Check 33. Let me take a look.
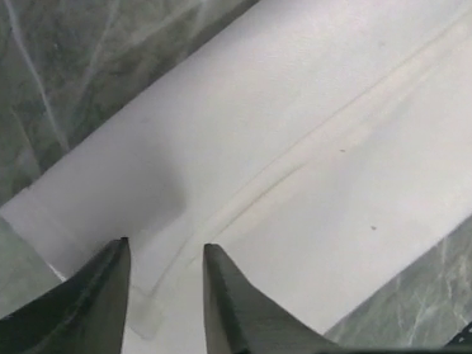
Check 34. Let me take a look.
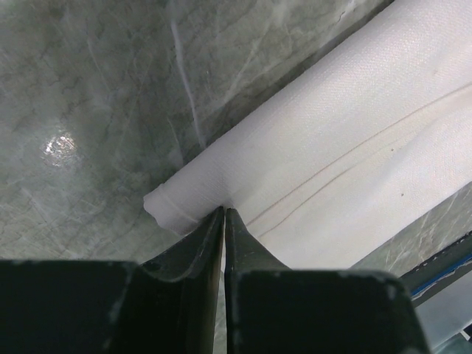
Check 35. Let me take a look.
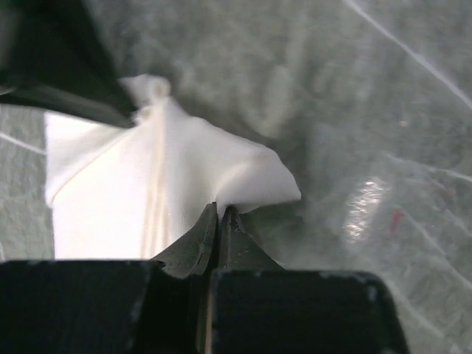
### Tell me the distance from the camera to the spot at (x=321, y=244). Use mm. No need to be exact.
154 mm

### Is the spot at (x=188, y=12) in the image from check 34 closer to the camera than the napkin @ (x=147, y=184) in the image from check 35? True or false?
True

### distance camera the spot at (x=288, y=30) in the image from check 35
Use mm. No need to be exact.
137 mm

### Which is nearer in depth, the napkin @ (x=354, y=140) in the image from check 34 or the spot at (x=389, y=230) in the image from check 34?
The napkin @ (x=354, y=140) in the image from check 34

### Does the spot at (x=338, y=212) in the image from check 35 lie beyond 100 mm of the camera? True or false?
True

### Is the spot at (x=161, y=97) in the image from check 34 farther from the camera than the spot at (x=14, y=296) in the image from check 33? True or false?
False

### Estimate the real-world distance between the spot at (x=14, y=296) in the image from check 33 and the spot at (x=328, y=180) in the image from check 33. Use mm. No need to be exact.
136 mm

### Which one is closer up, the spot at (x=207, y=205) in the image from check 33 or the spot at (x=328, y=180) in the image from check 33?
The spot at (x=207, y=205) in the image from check 33

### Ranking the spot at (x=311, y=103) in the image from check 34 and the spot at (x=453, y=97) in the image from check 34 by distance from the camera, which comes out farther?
The spot at (x=453, y=97) in the image from check 34

